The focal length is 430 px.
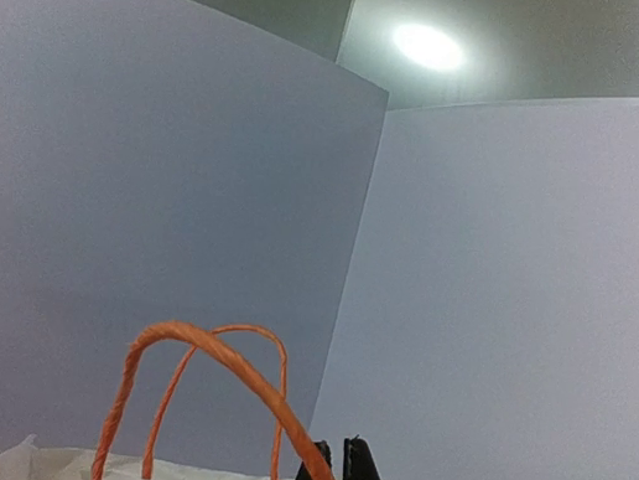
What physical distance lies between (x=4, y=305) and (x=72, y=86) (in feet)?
1.09

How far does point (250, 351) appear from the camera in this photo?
29.16 inches

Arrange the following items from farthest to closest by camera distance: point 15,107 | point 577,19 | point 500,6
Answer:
1. point 500,6
2. point 577,19
3. point 15,107

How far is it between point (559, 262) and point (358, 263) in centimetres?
40.2

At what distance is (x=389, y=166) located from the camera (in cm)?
81.3

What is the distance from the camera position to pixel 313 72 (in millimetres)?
731

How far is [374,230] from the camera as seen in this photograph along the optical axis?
812mm

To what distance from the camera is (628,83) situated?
1.551ft

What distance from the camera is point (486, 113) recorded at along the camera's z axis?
65.1 cm

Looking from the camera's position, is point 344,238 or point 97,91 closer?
point 97,91

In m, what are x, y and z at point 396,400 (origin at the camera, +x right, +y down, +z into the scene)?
(0.131, 0.274, 0.687)

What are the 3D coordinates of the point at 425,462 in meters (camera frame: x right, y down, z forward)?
(0.168, 0.360, 0.612)

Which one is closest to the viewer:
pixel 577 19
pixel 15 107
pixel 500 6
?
pixel 15 107

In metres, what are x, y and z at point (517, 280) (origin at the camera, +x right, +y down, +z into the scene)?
(0.281, 0.058, 0.561)

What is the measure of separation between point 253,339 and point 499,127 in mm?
554

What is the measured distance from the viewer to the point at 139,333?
0.63 metres

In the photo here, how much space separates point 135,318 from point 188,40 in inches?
17.49

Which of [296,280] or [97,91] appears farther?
[296,280]

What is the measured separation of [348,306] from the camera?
2.729ft

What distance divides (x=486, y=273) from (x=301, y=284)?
1.094 ft

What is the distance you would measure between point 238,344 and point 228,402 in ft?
0.38

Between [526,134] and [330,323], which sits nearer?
[526,134]

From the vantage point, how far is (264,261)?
732 mm
